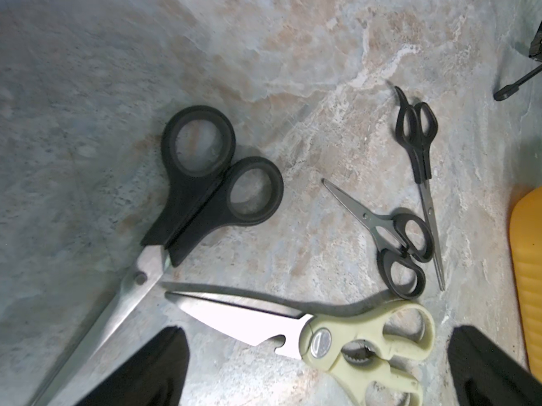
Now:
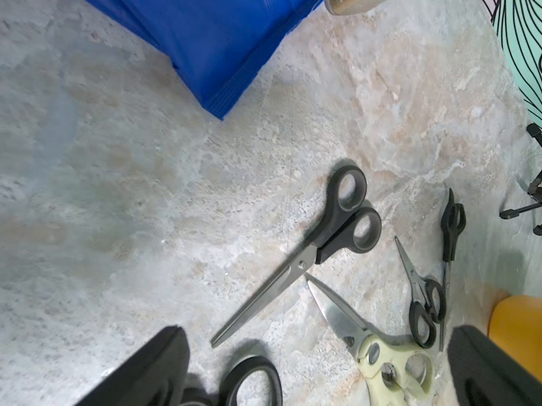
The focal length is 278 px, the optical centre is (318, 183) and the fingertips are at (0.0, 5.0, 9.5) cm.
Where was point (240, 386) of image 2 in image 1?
out of view
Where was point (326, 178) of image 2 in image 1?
[153, 140]
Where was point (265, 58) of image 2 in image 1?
out of view
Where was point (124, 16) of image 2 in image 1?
out of view
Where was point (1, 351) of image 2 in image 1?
out of view
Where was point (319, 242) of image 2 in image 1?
[162, 236]
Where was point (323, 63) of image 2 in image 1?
out of view
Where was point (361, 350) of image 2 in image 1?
[301, 345]
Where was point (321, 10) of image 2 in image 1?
out of view
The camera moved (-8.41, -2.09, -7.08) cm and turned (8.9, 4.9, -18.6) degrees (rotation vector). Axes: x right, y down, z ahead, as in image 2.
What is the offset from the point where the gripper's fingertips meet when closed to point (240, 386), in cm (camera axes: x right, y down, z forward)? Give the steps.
Match in image 1: out of view, so can't triangulate
Depth ≈ 14.9 cm
Right of the camera ≈ -4.2 cm
Down from the camera ≈ 10.2 cm
Offset = (right, down, depth) − fingertips = (-4.2, 10.2, 14.9) − (0.0, 5.0, 9.5) = (-4.2, 5.2, 5.4) cm
Between the fingers? no
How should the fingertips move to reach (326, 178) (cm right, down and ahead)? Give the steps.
Match in image 1: (153, 140)
Lens distortion: small
With the camera's turn undone = (153, 140) rotated by (-8.9, -4.9, 18.6) degrees = (141, 126)
Parallax in x = 141 − 326 = -185 px
Pixels from centre = 141 − 318 = -177 px
Depth = (focal length × move right − pixels from centre × move ahead) / parallax = (278 × (-8.41) − (-177) × (-7.08)) / (-185) = (-2337.98 − 1253.16) / (-185) = -3591.14 / (-185) = 19.4 cm
Right of the camera = (x − centre x) × depth / focal length = (326 − 318) × 19.4 / 278 = 0.6 cm
Down from the camera = (y − centre y) × depth / focal length = (178 − 183) × 19.4 / 278 = -0.3 cm
Offset = (right, down, depth) − fingertips = (0.6, -0.3, 19.4) − (0.0, 5.0, 9.5) = (0.6, -5.3, 9.9) cm
Between the fingers? no
